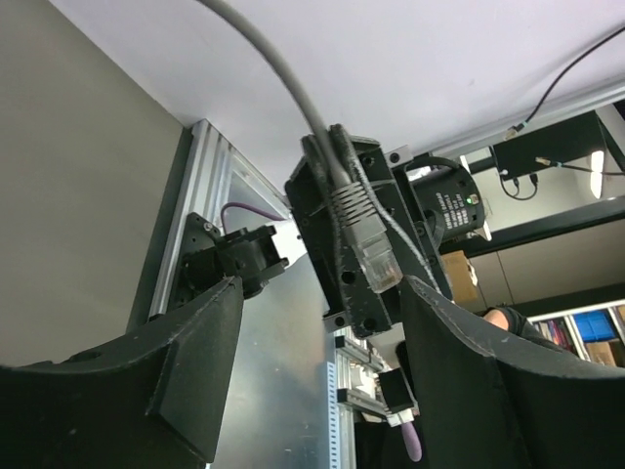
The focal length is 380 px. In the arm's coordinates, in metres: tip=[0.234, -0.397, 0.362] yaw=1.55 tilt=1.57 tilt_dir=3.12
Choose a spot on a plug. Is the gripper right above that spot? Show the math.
Plug: pixel (376, 252)
Going straight down, the gripper lands at: (319, 284)
Error right in the image ~ 0.001 m
Error up in the image ~ 0.007 m
Image right, in the arm's axes = (cos(yaw), sin(yaw)) = (cos(1.55), sin(1.55)) = (0.021, 1.000)
Image up, in the arm's axes = (-sin(yaw), cos(yaw)) = (-1.000, 0.021)
Move = error right * image right + error up * image up = 0.001 * (0.021, 1.000) + 0.007 * (-1.000, 0.021) = (-0.007, 0.001) m
Target = tip + move = (0.234, -0.397) + (-0.007, 0.001) = (0.227, -0.396) m
Distance to move = sqrt((-0.007)**2 + 0.001**2) = 0.007 m
Lined up (within 0.02 m)? 0.007 < 0.02, so yes
